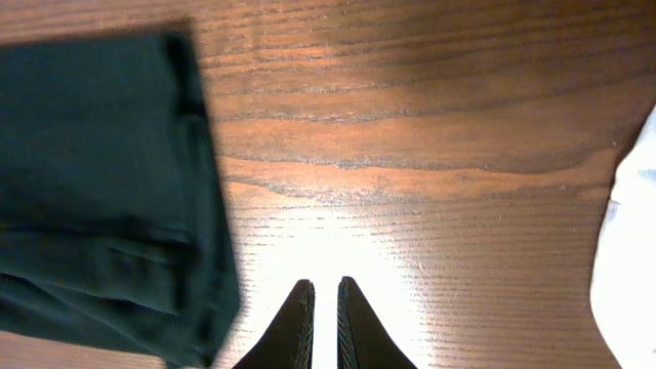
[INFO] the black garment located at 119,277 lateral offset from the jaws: left: 143 mm
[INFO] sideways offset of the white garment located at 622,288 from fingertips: right: 150 mm
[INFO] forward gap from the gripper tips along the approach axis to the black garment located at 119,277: 108 mm
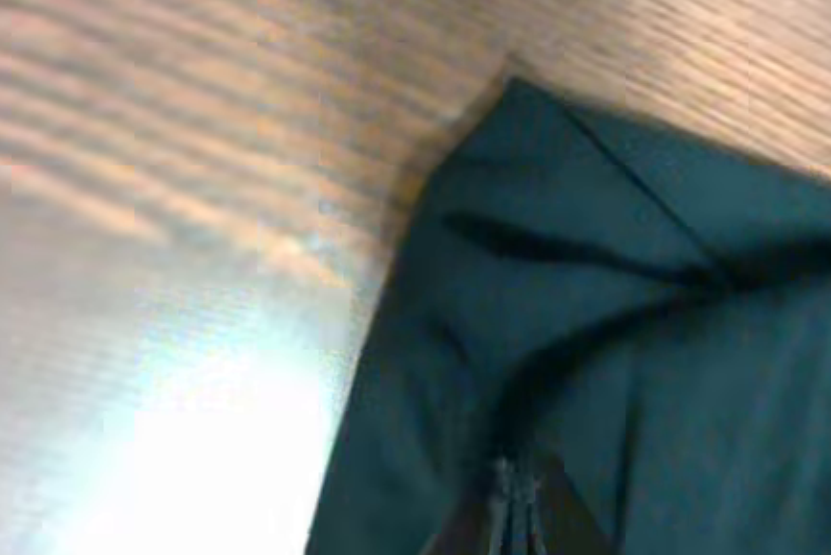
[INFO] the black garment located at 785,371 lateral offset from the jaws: right: 112 mm
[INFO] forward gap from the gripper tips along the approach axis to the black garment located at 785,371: 134 mm
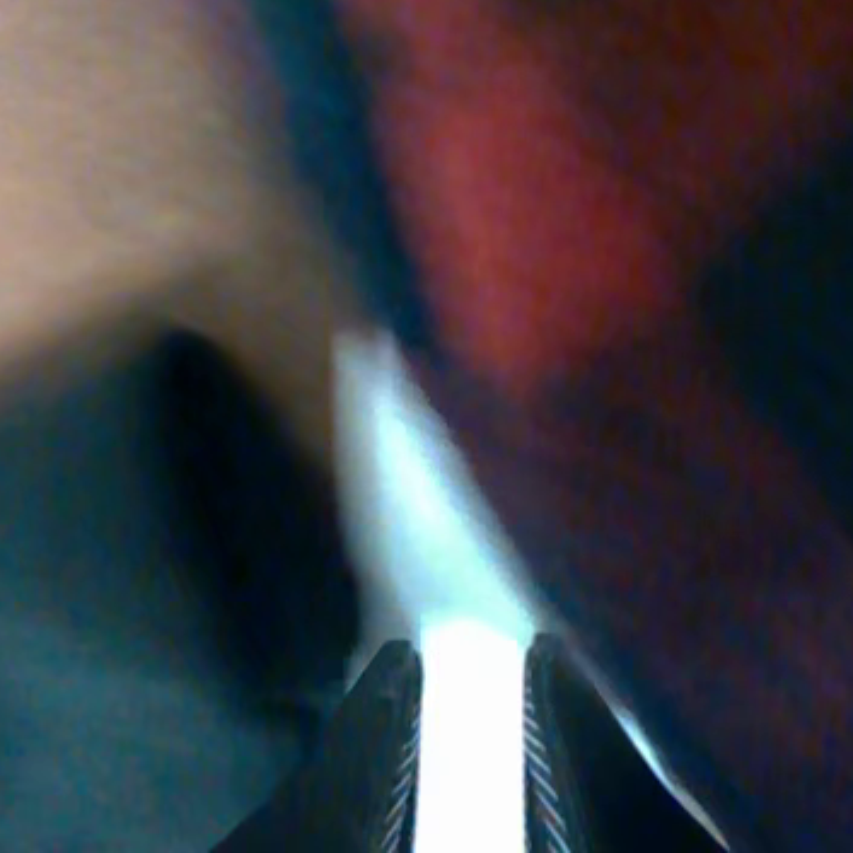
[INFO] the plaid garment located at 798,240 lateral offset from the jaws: right: 39 mm
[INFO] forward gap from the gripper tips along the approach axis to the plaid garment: 22 mm
